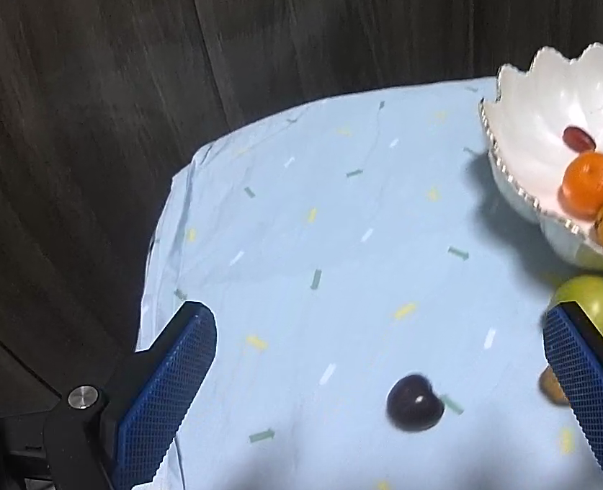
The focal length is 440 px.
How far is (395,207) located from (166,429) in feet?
0.90

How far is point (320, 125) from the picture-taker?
43.2 cm

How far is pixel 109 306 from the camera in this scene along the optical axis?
0.54 meters

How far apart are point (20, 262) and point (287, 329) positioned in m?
0.36

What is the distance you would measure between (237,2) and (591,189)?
0.39m

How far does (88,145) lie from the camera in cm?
42.0

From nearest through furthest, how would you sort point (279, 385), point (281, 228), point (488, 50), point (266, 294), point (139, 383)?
point (139, 383) → point (279, 385) → point (266, 294) → point (281, 228) → point (488, 50)

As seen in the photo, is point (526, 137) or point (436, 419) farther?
point (526, 137)

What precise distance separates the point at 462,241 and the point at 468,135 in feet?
0.44

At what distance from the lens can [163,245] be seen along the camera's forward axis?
342mm

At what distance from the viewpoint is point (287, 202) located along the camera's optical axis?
35.8cm

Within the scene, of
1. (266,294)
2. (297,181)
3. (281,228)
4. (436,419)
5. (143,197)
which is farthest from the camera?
(143,197)

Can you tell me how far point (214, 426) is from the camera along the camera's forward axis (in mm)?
237

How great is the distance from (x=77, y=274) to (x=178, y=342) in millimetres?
465

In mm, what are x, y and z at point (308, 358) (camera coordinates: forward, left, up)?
(259, -3, -68)

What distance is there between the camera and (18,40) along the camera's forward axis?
0.32m

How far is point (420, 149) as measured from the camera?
0.38 meters

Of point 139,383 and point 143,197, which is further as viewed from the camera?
point 143,197

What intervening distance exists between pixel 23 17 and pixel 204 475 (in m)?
0.39

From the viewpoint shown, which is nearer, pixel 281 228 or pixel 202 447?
pixel 202 447

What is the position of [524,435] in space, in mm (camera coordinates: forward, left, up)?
(196, -110, -105)

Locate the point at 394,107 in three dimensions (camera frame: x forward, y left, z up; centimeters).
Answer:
(43.0, -9.4, 14.1)

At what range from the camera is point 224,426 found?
236mm
